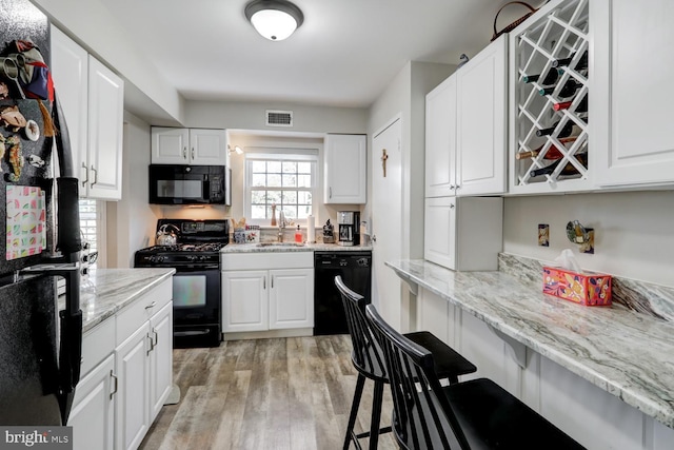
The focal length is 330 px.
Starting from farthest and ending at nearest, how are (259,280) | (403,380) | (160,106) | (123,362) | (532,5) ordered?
(259,280)
(160,106)
(532,5)
(123,362)
(403,380)

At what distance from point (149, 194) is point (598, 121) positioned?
11.7 ft

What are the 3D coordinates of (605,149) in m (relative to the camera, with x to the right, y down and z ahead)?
(0.88, -0.25, 1.09)

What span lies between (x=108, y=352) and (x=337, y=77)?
248 cm

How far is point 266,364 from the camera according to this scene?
2.79 meters

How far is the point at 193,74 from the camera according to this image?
2.76 metres

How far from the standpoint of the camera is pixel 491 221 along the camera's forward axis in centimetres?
205

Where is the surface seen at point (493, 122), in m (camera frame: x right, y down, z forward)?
(0.78, -0.51, 1.66)

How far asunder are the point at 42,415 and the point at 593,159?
175 centimetres

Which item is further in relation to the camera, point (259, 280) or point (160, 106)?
point (259, 280)

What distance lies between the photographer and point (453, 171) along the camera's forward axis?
6.73 feet

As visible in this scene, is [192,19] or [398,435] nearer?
[398,435]

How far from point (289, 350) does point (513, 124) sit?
101 inches

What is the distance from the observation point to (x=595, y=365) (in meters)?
0.82

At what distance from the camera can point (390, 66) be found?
261 cm

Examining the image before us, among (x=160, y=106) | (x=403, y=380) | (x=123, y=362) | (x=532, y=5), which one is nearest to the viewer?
(x=403, y=380)

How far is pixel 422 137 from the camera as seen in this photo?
247cm

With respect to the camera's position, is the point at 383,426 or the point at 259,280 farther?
the point at 259,280

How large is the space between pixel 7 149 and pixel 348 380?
239 cm

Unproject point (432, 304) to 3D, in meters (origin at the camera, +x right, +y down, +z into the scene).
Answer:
(0.67, 0.55, 2.32)

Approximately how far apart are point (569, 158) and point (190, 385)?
2691 mm

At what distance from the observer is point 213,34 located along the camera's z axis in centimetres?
214

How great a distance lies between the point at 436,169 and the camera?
90.0 inches
